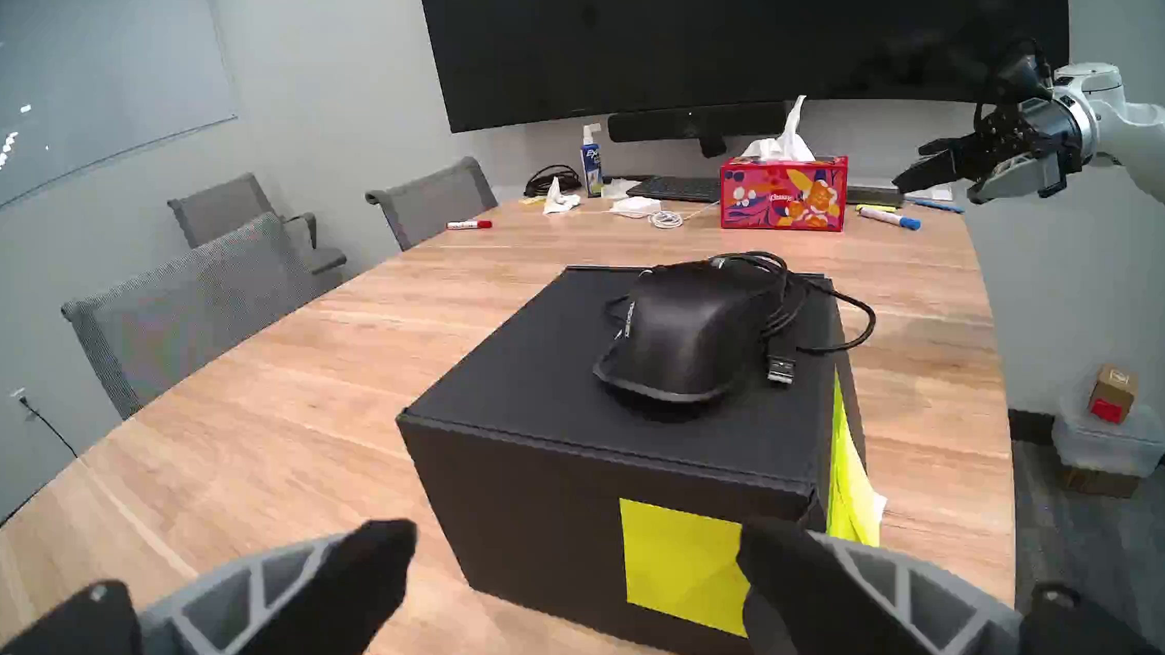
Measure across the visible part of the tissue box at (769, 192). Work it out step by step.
Physical size ~ 22.6 cm
Endpoints: (720, 191), (846, 194)
Size in pixels = sqrt((846 - 720)**2 + (194 - 191)**2) = 126 px
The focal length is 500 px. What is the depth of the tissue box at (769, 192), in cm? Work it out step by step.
Depth = focal length * physical size / size in pixels = 500 * 22.6 / 126 = 89.7 cm
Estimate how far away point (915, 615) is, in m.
0.074
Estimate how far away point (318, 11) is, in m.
1.664
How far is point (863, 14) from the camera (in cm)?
94.8
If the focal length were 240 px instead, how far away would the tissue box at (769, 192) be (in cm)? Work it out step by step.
Depth = focal length * physical size / size in pixels = 240 * 22.6 / 126 = 43.0 cm
